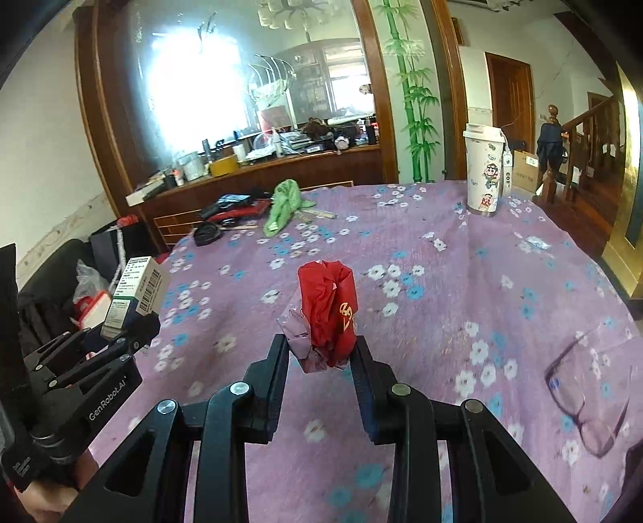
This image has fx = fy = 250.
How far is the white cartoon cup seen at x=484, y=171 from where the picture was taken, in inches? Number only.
14.1
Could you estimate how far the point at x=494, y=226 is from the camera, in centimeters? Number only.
36.7
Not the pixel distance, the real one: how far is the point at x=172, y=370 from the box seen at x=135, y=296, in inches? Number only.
6.0
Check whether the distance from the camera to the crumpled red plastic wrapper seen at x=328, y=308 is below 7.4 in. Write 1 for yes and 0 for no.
1
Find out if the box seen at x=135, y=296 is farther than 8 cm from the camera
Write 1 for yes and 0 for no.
1
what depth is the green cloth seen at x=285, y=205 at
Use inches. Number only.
20.3
